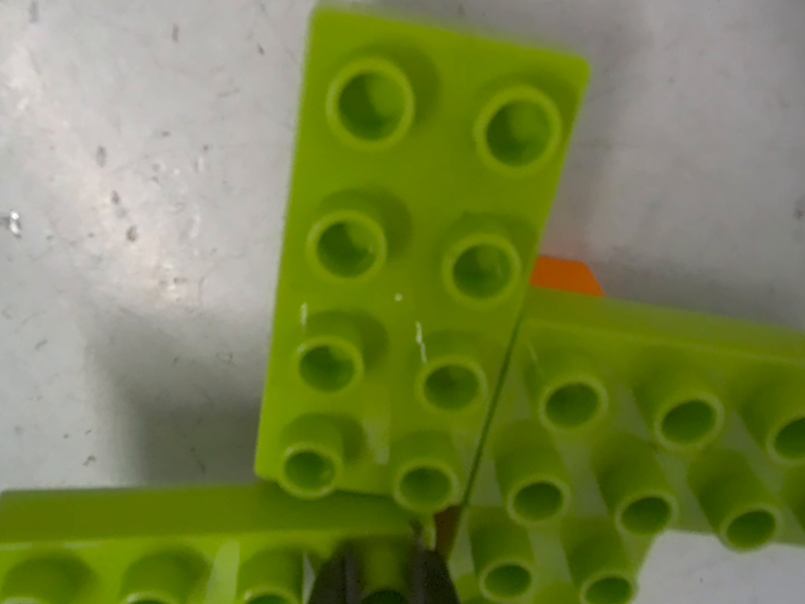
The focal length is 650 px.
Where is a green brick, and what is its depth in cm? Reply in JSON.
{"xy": [738, 431], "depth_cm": 9.2}
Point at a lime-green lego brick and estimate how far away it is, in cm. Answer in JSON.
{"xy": [434, 128], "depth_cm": 7.3}
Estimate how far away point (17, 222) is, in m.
0.101
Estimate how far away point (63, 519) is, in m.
0.092
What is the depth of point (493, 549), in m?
0.095
